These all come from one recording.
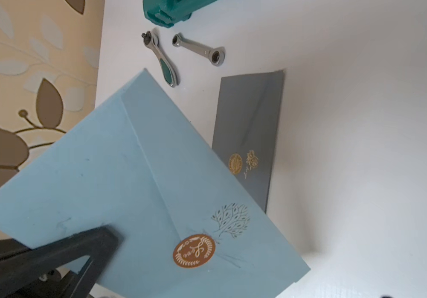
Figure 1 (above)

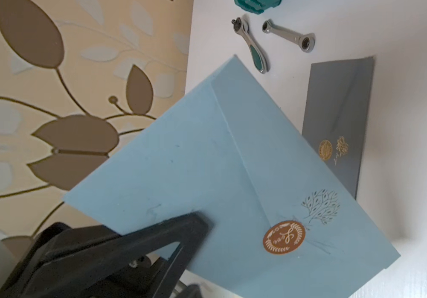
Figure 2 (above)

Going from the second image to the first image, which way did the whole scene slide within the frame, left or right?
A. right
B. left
B
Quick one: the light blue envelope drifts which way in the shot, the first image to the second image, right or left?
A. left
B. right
B
